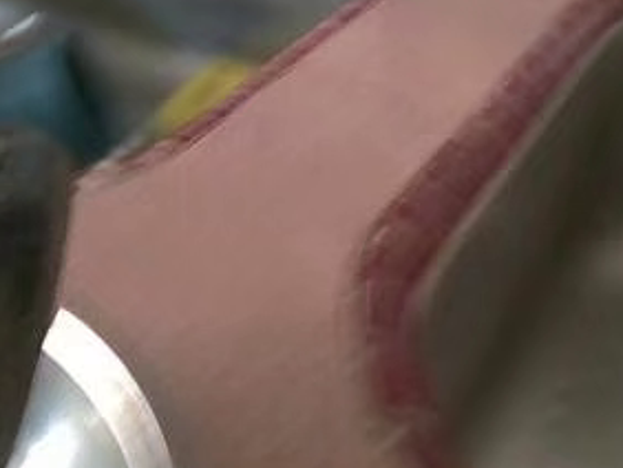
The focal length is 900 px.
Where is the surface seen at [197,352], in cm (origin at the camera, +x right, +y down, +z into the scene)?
(-2.5, 2.5, 19.6)

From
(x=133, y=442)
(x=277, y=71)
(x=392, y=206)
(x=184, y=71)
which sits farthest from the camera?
(x=184, y=71)

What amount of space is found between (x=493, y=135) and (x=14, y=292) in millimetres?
214

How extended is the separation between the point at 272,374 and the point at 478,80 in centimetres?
14.7

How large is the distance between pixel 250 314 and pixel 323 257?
0.087 feet

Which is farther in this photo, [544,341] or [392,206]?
[544,341]

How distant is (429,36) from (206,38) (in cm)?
26.2

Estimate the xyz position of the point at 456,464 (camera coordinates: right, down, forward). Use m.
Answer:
(0.029, 0.046, 0.186)

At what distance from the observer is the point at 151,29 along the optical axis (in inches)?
22.62

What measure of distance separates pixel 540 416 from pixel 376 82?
175 millimetres

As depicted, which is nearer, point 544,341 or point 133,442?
point 133,442

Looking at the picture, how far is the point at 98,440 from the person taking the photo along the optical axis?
152 mm

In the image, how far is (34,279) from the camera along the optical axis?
0.286 ft

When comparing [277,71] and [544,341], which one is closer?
[277,71]

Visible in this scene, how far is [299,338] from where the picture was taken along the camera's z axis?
201 mm

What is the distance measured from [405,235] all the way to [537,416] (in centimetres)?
18.7

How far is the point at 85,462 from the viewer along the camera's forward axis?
6.04 inches

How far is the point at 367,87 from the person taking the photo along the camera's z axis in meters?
0.291

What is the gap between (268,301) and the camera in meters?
0.210

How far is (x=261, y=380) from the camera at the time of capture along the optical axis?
191 mm

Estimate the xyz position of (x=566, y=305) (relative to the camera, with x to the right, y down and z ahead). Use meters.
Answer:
(0.119, 0.032, 0.427)

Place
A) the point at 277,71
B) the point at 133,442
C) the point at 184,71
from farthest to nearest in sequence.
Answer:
the point at 184,71
the point at 277,71
the point at 133,442

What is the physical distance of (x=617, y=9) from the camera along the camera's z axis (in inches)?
14.30
